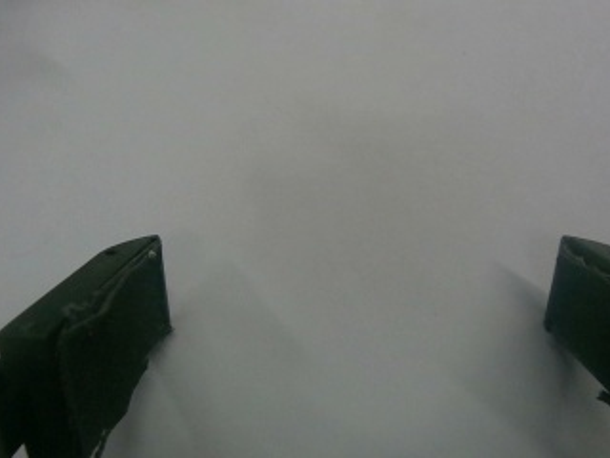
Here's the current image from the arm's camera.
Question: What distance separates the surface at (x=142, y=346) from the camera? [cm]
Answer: 8.1 centimetres

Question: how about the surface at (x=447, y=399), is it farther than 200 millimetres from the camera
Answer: no

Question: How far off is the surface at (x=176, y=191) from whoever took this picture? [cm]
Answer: 13.3 centimetres

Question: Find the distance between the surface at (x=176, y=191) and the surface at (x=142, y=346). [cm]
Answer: 6.3 centimetres

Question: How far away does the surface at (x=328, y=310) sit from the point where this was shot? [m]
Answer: 0.114 metres

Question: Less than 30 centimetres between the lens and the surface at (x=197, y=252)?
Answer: yes

